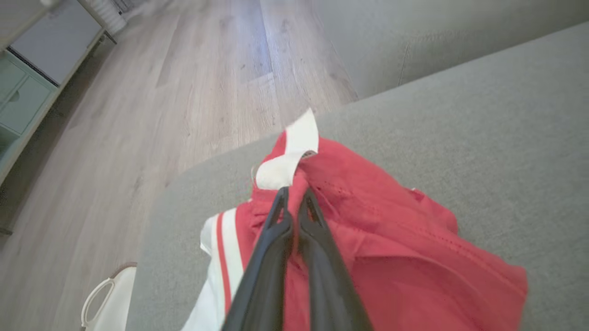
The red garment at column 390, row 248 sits 11.1 cm from the camera.
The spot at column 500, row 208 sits 17.3 cm from the camera.
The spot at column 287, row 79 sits 96.5 cm from the camera.
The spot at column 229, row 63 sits 118.5 cm from the camera.
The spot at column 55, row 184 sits 113.3 cm from the camera.
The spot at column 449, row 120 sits 23.3 cm from the camera.
